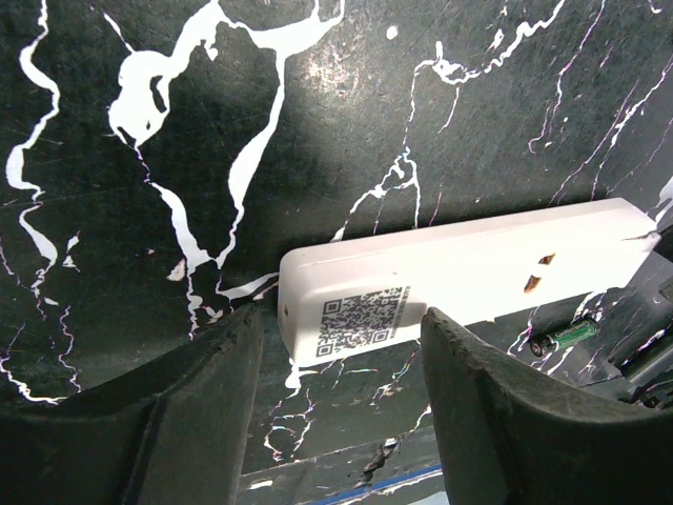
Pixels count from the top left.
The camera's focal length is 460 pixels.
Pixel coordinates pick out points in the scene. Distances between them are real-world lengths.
How much distance lies between pixel (x=286, y=451) and pixel (x=11, y=238), point to point?
Answer:
approx. 167 mm
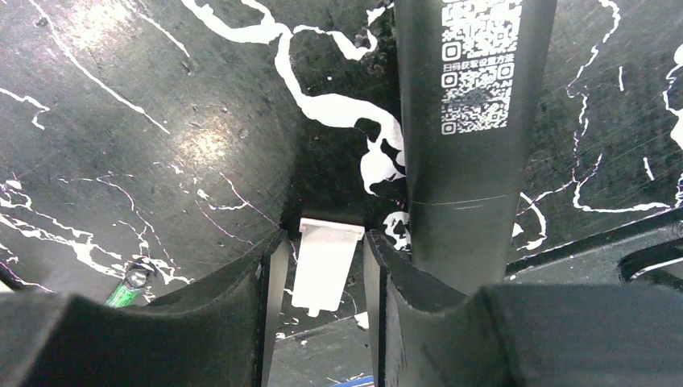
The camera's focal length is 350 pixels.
How much distance lies between pixel (x=621, y=206) and pixel (x=307, y=97), point to point?
Answer:
approx. 132 mm
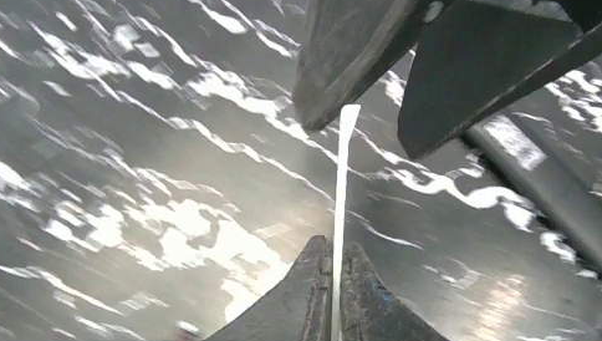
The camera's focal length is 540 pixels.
How much distance lies between pixel (x=97, y=252) and pixel (x=575, y=288), point to point?
Answer:
approx. 314 mm
